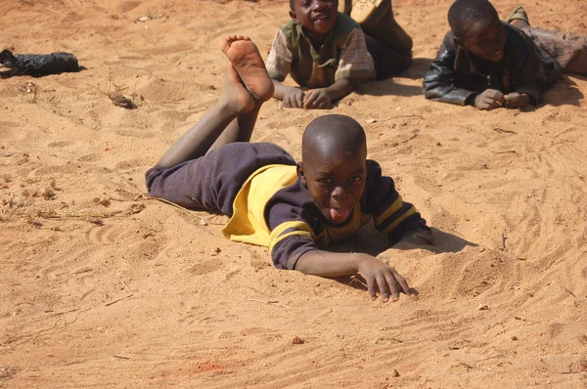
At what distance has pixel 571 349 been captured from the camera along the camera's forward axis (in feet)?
22.7

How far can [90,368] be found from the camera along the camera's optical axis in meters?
6.79

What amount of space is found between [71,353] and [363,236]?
319 centimetres

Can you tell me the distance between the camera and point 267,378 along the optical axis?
260 inches

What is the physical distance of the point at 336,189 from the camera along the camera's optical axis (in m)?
8.59

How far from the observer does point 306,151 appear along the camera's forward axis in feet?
28.7

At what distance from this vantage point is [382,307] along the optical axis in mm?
7863

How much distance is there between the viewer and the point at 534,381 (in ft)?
21.0

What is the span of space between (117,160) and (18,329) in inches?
190

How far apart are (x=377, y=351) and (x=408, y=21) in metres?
13.2

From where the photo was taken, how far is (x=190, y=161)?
10.8m

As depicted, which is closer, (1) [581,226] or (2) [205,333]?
(2) [205,333]

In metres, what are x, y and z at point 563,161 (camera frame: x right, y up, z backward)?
(1.89, 0.23, -12.05)

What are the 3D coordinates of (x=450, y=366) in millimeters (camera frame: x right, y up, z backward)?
(613, -670, -6703)

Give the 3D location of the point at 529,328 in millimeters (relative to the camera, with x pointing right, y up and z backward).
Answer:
(1004, -572, -7297)

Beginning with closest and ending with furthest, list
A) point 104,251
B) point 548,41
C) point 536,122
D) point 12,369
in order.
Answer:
point 12,369 < point 104,251 < point 536,122 < point 548,41

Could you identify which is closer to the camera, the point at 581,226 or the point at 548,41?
the point at 581,226

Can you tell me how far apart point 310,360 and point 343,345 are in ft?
0.87

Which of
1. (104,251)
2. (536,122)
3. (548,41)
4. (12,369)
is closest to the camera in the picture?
(12,369)

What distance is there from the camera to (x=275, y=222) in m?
9.02

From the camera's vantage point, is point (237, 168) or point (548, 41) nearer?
point (237, 168)

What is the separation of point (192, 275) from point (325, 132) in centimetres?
99

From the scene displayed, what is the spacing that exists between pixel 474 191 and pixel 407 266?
2537 mm
